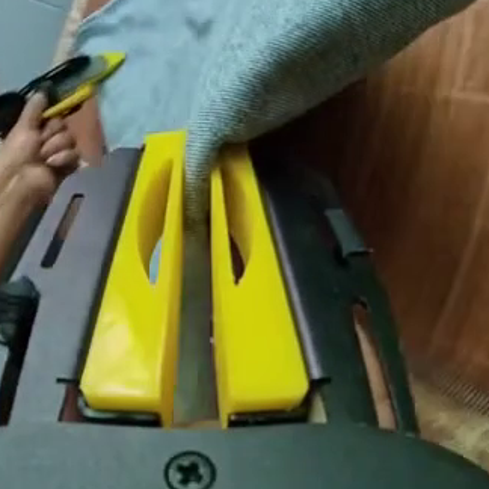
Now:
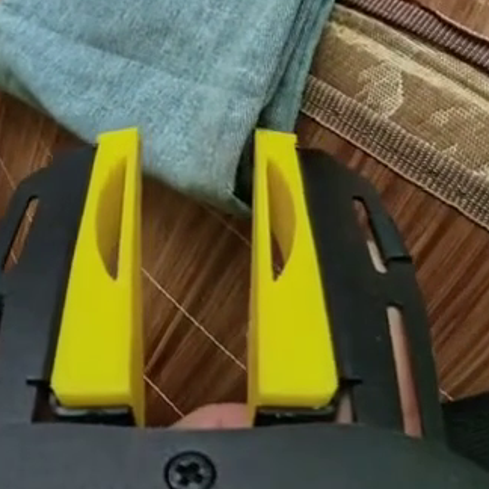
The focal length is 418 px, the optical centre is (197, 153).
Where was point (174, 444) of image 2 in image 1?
on the gripper
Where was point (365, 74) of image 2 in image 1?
out of view
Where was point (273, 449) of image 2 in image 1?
on the gripper
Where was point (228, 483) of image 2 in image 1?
on the gripper
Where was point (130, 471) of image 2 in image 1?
on the gripper
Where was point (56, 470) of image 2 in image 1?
on the gripper
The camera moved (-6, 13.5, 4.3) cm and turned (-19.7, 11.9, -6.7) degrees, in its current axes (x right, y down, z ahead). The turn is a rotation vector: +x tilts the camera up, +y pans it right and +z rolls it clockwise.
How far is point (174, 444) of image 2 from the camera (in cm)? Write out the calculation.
In image 1: it moves with the camera, so can't triangulate
Depth: about 4.7 cm
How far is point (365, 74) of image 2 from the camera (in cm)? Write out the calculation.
In image 1: out of view, so can't triangulate
Depth: about 15.8 cm
